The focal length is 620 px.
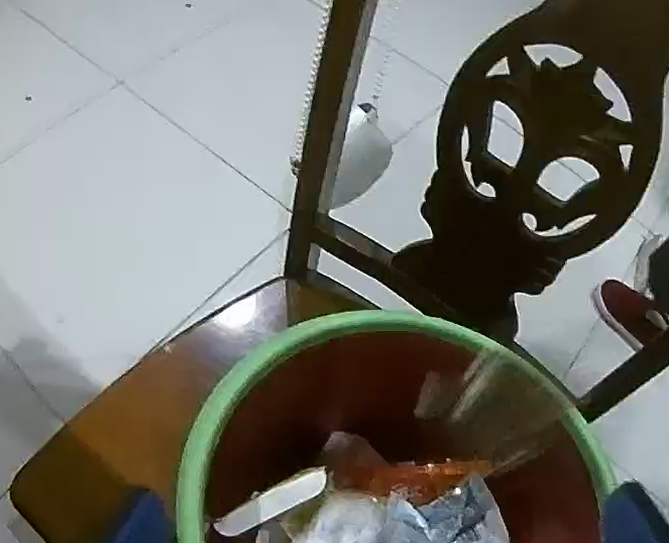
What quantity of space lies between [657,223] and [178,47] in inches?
49.84

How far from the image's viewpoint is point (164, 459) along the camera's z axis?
1.779 ft

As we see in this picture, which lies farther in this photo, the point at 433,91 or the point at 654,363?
the point at 433,91

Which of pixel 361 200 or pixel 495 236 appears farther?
pixel 361 200

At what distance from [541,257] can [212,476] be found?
1.025ft

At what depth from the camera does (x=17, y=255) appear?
1.099 meters

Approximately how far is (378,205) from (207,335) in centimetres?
72.1

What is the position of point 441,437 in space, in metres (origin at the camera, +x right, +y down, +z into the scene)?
(0.079, 0.123, 0.446)

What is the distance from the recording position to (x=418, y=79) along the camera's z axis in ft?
4.965

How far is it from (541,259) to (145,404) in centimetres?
38.3

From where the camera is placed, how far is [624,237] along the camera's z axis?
1328mm

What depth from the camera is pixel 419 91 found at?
1.489m

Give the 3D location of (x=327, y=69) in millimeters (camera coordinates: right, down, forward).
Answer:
(-7, -163, 484)

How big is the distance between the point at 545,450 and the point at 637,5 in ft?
0.964

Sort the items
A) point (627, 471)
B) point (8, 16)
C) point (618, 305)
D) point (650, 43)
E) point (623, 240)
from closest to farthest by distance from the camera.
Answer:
point (650, 43) < point (627, 471) < point (618, 305) < point (623, 240) < point (8, 16)

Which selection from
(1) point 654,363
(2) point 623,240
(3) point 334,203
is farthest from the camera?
(2) point 623,240

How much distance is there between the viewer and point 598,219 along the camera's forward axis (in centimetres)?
43.2

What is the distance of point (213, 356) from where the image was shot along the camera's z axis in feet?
1.988

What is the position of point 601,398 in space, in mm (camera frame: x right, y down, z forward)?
(227, 106, 487)

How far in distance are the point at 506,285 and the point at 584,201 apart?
11.7 cm

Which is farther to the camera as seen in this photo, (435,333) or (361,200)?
(361,200)

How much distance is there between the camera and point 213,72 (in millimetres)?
1431

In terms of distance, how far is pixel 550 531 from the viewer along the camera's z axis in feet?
1.212
